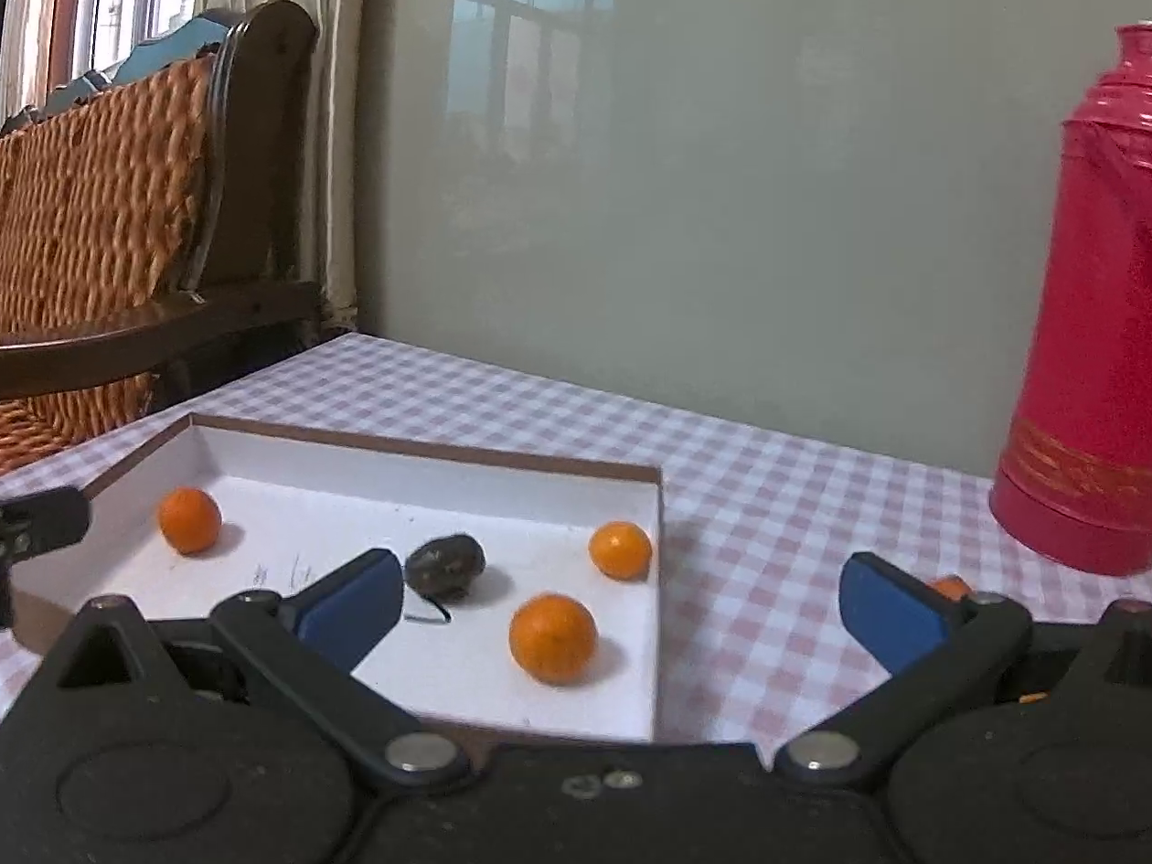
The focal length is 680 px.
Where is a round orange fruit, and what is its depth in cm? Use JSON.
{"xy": [618, 549], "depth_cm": 32.8}
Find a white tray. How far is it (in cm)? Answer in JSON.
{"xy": [303, 499], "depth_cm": 37.6}
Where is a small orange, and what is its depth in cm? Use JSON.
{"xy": [551, 631], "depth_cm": 25.5}
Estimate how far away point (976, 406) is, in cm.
48.6
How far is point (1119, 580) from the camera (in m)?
0.338
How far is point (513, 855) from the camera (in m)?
0.043
